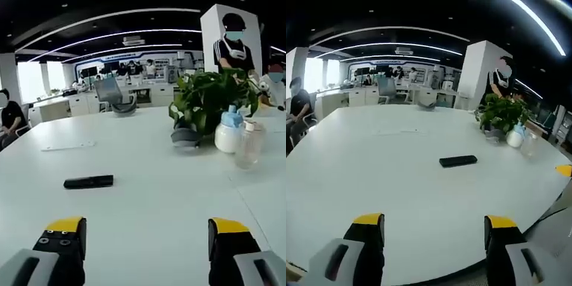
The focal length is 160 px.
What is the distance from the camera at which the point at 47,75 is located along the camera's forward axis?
4914 millimetres

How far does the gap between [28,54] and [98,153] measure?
578.5cm

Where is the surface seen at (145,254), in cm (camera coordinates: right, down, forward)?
(0.3, 19.5, 22.7)

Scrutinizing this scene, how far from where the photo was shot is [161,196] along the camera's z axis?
0.361m

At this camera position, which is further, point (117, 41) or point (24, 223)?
point (117, 41)

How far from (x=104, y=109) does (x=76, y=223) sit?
7.365 feet

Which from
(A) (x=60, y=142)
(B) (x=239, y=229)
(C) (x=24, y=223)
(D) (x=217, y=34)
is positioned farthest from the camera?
(D) (x=217, y=34)

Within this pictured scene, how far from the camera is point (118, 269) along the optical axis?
20.0cm

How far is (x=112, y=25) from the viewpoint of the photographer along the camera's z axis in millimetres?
3542

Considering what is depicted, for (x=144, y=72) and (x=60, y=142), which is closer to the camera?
(x=60, y=142)

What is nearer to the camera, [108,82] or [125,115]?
[125,115]

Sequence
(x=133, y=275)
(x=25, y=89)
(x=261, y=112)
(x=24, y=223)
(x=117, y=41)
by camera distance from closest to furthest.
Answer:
(x=133, y=275) < (x=24, y=223) < (x=261, y=112) < (x=25, y=89) < (x=117, y=41)

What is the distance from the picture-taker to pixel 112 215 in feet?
1.039

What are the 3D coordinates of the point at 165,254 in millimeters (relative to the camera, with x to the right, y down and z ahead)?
(38, 193, 222)

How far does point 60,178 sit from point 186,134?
0.445 metres

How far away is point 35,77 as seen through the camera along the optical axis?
444.4cm

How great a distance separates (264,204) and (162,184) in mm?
272

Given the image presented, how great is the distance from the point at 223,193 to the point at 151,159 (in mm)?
256

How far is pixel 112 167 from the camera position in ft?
1.623

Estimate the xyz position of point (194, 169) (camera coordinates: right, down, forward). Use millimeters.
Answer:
(150, 78, 440)

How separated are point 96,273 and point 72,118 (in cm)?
117.9

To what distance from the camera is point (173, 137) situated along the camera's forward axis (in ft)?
1.811

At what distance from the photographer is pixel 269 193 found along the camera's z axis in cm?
29.6
